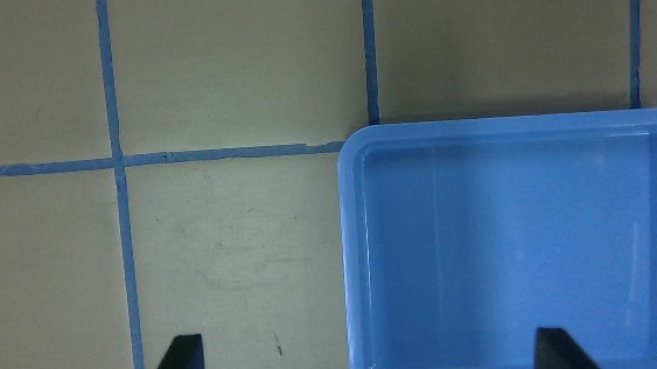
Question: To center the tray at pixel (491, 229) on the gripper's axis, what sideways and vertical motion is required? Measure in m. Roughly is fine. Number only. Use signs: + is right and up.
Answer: [0.14, -0.06]

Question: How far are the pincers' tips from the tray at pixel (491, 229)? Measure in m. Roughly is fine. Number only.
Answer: 0.38

